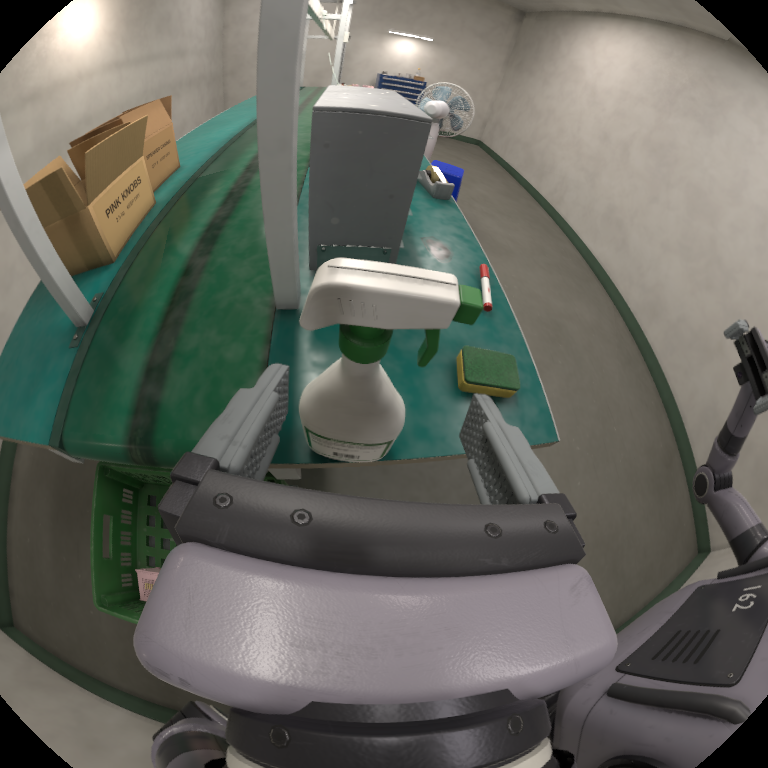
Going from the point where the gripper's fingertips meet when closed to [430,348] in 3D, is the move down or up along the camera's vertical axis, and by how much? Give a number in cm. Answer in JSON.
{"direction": "up", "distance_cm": 3.2}

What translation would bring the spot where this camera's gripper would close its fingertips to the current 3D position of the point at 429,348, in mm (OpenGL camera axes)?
(30, 32, -28)

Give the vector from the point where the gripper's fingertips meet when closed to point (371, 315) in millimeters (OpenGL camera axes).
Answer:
(-4, 46, 0)

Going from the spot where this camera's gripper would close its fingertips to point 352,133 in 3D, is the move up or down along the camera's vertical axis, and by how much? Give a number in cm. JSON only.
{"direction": "up", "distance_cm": 34.4}

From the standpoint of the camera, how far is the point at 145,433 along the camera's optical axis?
324 millimetres

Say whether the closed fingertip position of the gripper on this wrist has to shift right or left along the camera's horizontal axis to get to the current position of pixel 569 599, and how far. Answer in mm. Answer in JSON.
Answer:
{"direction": "right", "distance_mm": 41}

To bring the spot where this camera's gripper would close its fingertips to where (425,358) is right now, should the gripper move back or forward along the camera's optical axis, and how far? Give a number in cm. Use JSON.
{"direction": "forward", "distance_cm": 3.8}

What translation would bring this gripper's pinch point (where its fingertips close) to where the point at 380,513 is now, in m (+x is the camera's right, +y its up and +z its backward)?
(0.002, -0.018, 0.092)

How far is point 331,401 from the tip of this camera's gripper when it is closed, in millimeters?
91

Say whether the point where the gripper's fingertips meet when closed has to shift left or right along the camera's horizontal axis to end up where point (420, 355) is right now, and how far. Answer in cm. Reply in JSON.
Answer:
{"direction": "right", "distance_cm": 2.6}

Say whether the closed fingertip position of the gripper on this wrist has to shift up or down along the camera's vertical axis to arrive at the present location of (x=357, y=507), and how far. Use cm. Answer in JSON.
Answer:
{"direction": "down", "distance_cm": 1.7}

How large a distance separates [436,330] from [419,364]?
3.7cm

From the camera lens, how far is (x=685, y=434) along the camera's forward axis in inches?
54.10

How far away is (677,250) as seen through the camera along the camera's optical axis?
131.1 cm

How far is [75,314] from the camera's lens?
34.1 cm

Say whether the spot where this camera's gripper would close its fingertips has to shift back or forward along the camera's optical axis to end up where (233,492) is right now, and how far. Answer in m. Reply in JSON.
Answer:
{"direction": "back", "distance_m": 0.096}

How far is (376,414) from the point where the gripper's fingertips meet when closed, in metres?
0.096

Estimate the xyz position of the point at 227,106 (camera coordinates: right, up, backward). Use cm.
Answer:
(-249.5, 442.5, -278.5)

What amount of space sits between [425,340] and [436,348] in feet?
0.039
